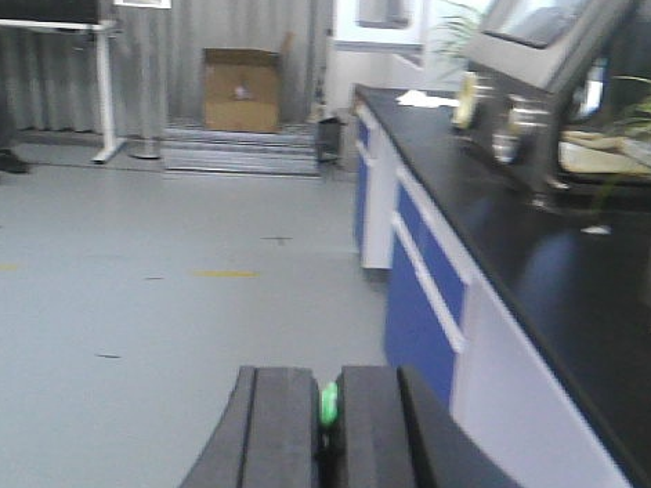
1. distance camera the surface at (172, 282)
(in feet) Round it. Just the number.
9
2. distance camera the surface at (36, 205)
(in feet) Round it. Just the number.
11
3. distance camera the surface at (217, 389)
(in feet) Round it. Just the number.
7
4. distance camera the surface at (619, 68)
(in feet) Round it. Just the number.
4
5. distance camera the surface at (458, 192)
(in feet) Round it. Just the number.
5
